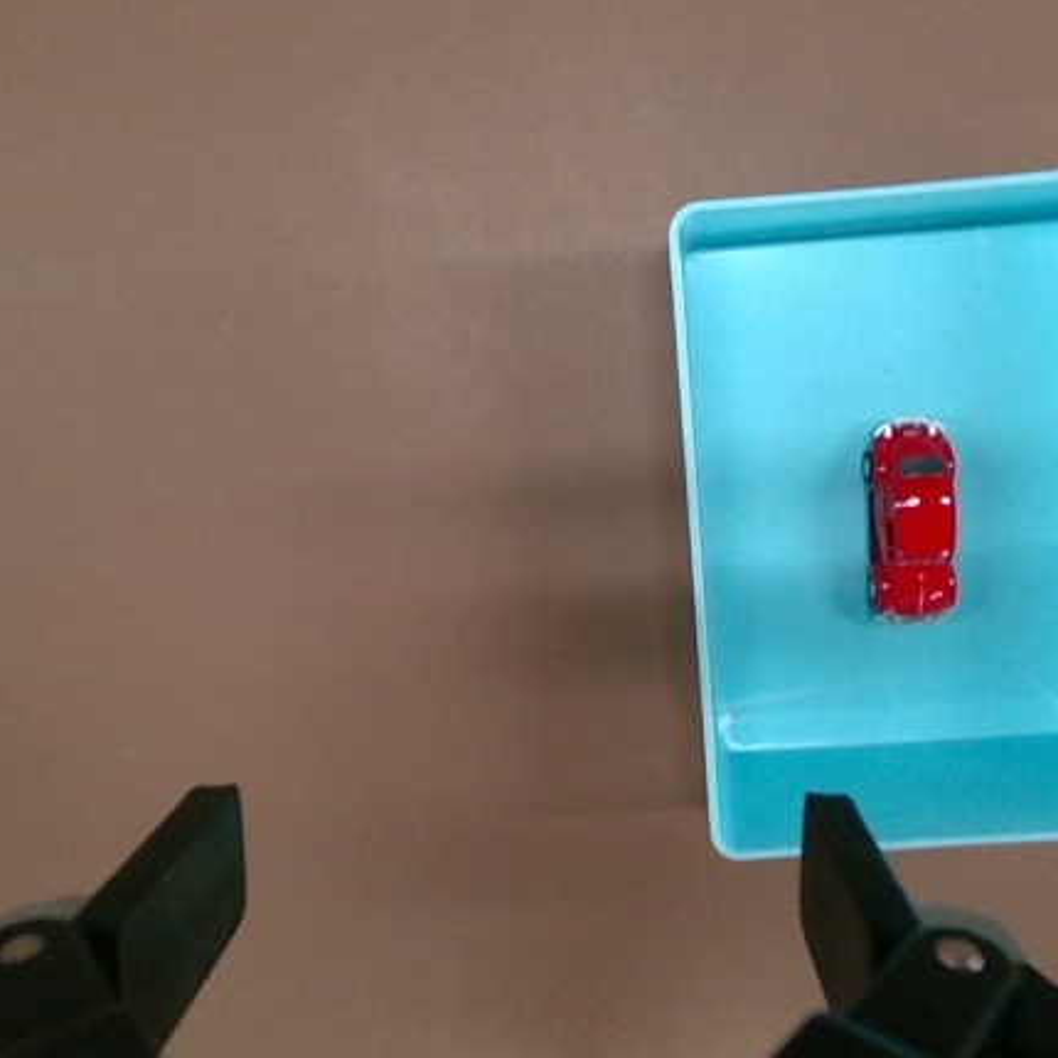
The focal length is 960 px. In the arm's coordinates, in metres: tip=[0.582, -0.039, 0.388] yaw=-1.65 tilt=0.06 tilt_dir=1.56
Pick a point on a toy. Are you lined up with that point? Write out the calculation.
Toy: pixel (909, 466)
Where the gripper would land: (609, 493)
Offset right in the picture ≈ 0.161 m
Offset up in the picture ≈ 0.019 m
Picture right, in the arm's axes = (cos(yaw), sin(yaw)) = (cos(-1.65), sin(-1.65)) = (-0.079, -0.997)
Picture up, in the arm's axes = (-sin(yaw), cos(yaw)) = (0.997, -0.079)
Move = offset right * picture right + offset up * picture up = 0.161 * (-0.079, -0.997) + 0.019 * (0.997, -0.079) = (0.006, -0.162) m
New position = tip + move = (0.582, -0.039) + (0.006, -0.162) = (0.588, -0.201) m
Distance to move = sqrt(0.006^2 + (-0.162)^2) = 0.162 m
Lined up (within 0.02 m)? 0.162 >= 0.02, so no
